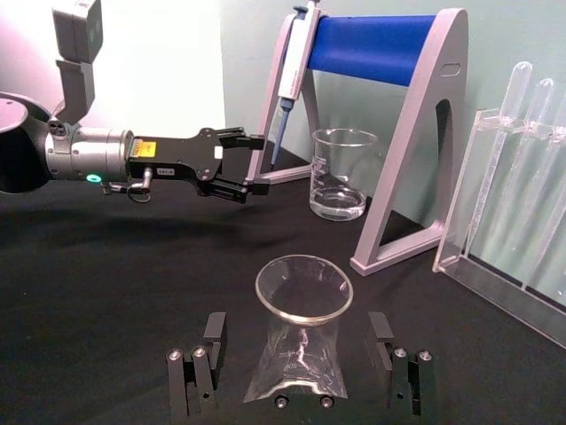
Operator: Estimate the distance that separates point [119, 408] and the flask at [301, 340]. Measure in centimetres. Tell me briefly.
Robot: That's roughly 18.5 centimeters.
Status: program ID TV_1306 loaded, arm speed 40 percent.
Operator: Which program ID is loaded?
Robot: TV_1306
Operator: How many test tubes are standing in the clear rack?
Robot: Three
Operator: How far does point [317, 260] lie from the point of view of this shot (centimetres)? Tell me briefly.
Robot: Looks like 17.6 centimeters.
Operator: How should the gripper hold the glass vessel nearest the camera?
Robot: Gently, since glass can break
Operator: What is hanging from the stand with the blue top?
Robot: A pipette
